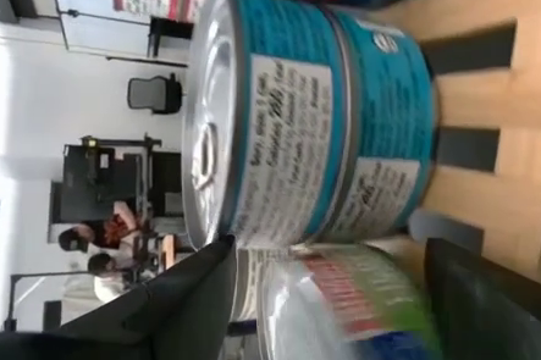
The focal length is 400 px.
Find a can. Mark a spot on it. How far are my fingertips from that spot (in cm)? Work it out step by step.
Where the fingertips would meet: pixel (335, 251), depth ≈ 11.0 cm
Can: pixel (310, 116), depth ≈ 10.5 cm
Forward = object depth − fingertip depth = 10.5 − 11.0 = -0.5 cm
Right of the fingertips ≈ -0.7 cm
Down from the fingertips ≈ -3.7 cm
Straight-line distance = √(forward² + right² + down²) = √((-0.5)² + (-0.7)² + (-3.7)²) = 3.8 cm
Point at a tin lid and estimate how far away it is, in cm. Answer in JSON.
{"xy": [213, 93], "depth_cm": 12.6}
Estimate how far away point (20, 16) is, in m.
3.521
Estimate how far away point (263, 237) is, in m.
0.120
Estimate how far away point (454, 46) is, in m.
0.117
